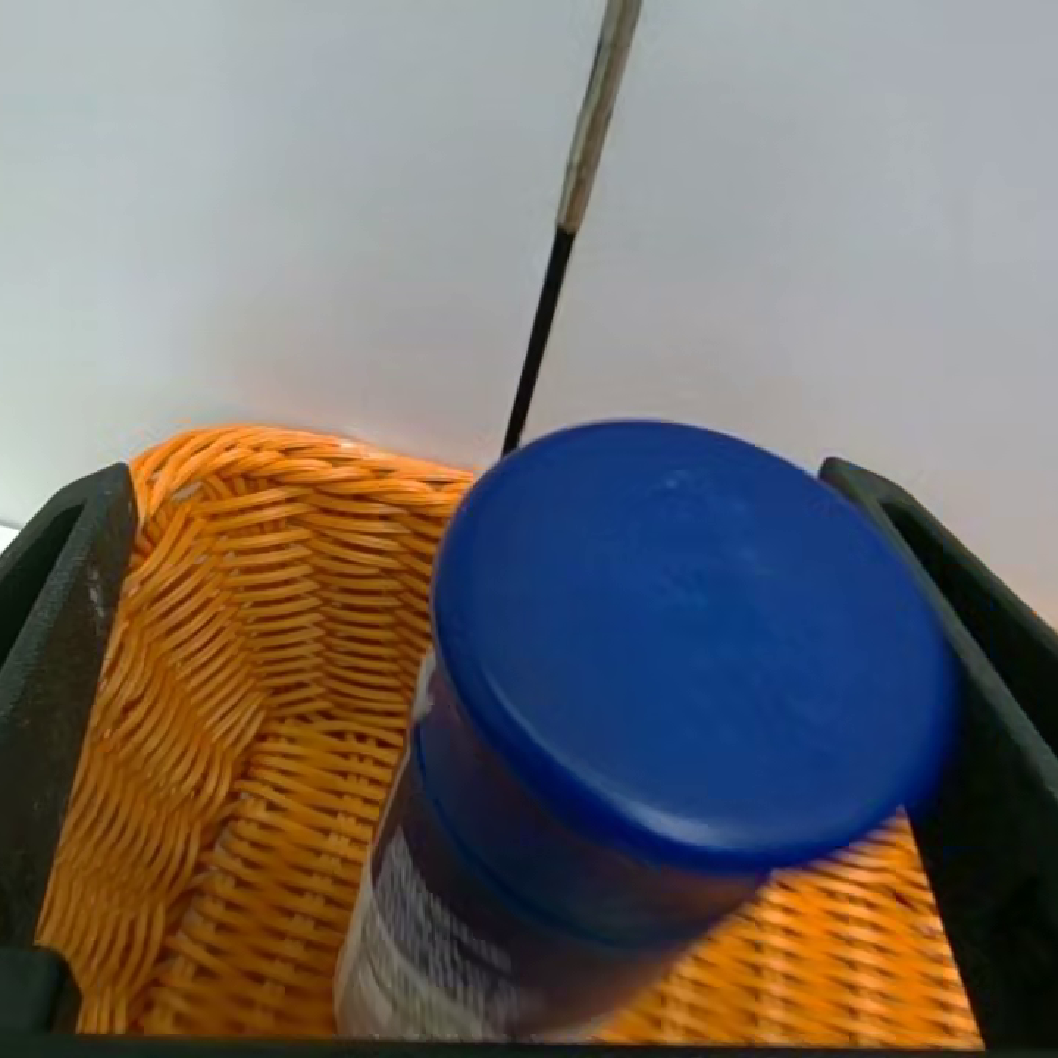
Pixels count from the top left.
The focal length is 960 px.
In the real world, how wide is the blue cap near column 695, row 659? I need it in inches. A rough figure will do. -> Approx. 2 inches.
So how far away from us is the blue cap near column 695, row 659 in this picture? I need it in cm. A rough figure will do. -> Approx. 9 centimetres.
